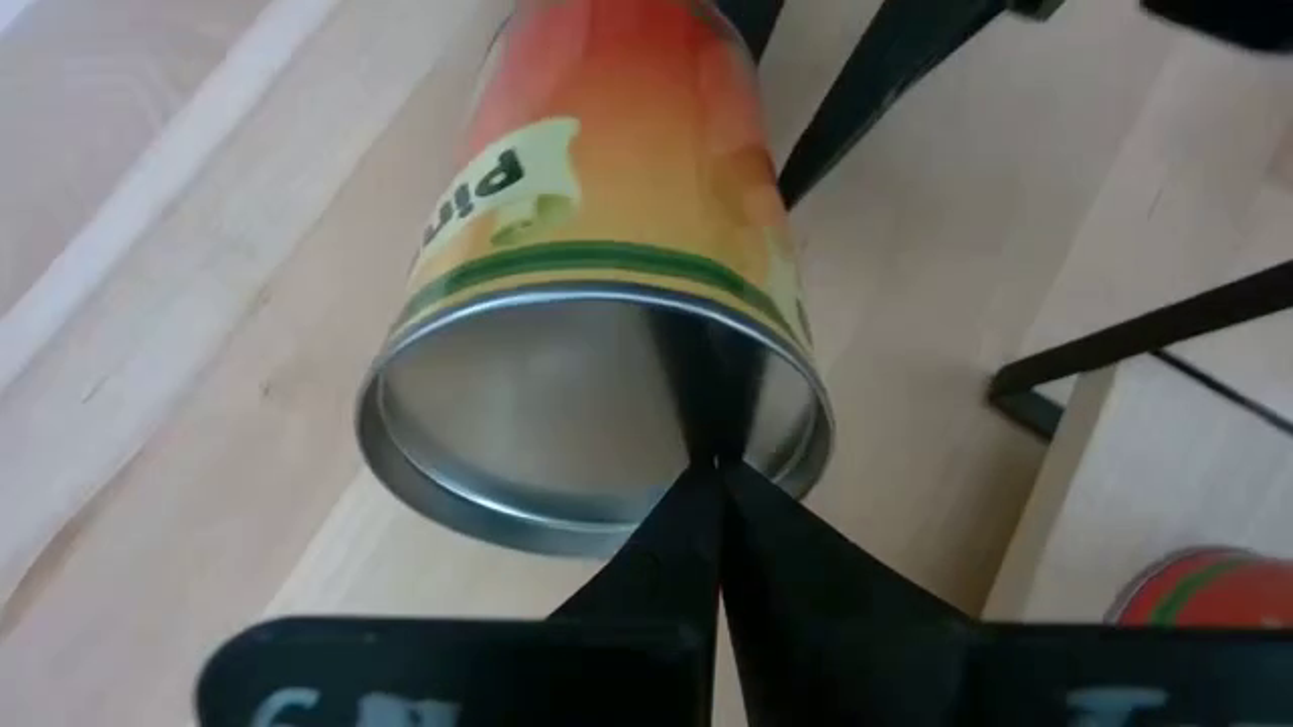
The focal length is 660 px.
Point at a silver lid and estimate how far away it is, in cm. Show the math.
Location: (580, 447)
Edge pixels: (358, 421), (829, 421)
Size in pixels = 829 − 358 = 471 px
Physical size ≈ 7.5 cm
Distance from the camera = focal length × physical size / size in pixels = 660 × 7.5 / 471 = 10.5 cm
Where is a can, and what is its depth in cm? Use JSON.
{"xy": [1215, 586], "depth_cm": 13.2}
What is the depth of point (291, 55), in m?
0.180
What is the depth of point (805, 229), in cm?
19.3
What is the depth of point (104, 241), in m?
0.167
